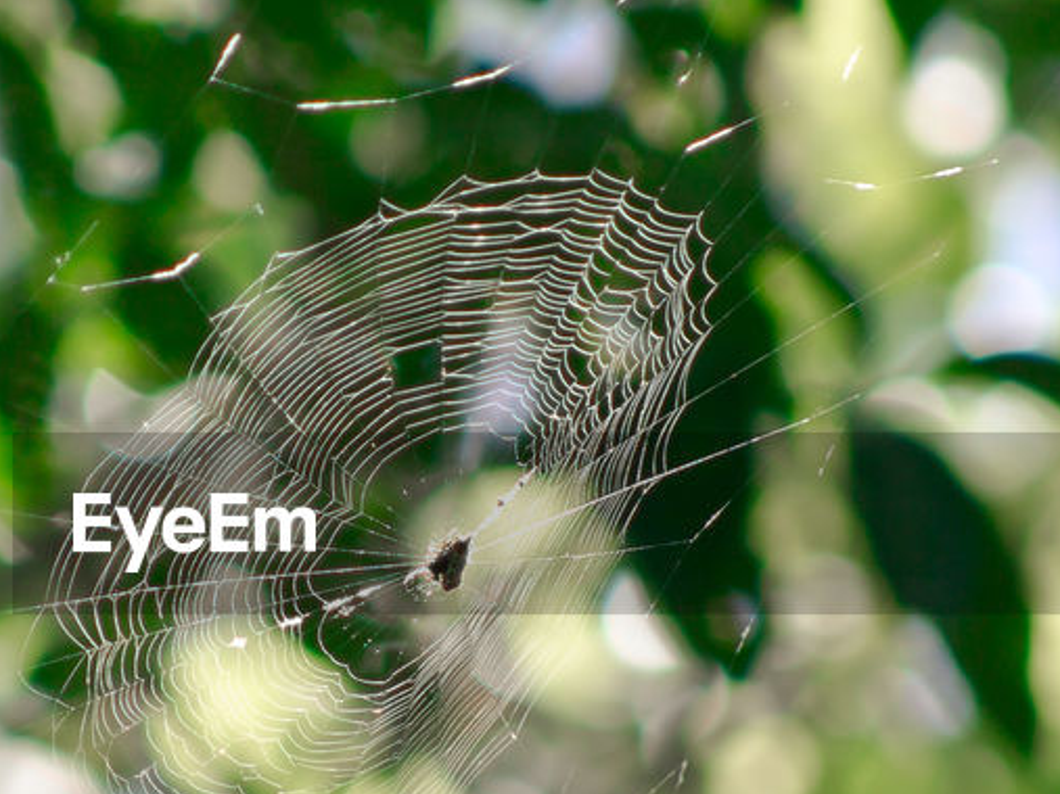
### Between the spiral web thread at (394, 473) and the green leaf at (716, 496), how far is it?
around 11.6cm

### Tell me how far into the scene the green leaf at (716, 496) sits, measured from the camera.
around 40.3cm

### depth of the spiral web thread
around 49.5cm

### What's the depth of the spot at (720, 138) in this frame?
around 41.6cm

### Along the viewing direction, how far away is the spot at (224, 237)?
around 44.3cm

